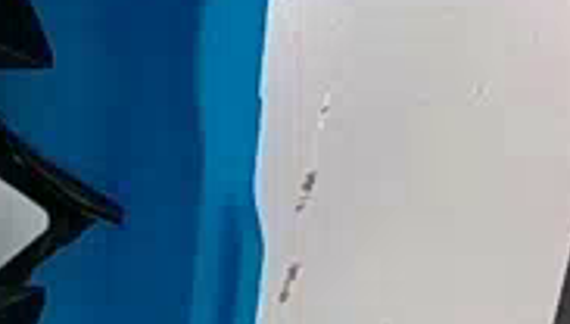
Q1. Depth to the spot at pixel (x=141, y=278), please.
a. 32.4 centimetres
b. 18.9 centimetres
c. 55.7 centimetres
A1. b. 18.9 centimetres

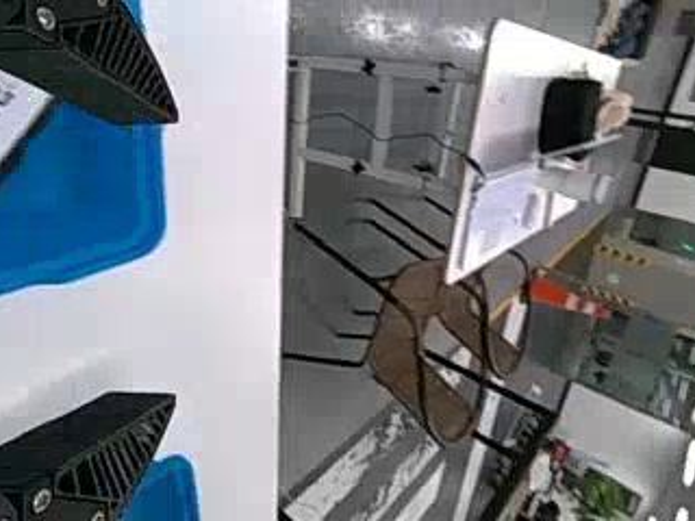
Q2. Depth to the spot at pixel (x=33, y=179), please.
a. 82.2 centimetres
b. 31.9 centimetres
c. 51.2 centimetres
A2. b. 31.9 centimetres

